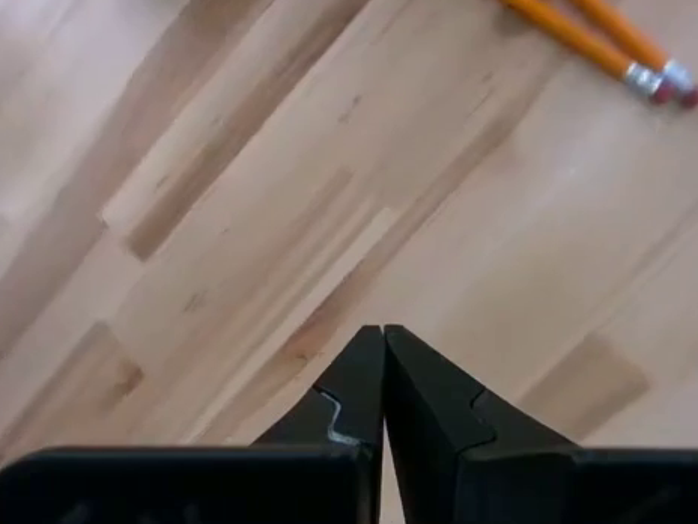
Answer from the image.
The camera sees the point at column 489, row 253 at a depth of 0.219 m.
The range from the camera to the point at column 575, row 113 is 0.215 m.
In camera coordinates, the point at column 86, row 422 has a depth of 0.269 m.
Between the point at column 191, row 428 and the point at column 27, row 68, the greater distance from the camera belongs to the point at column 27, row 68.
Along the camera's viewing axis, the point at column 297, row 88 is 0.253 m out.
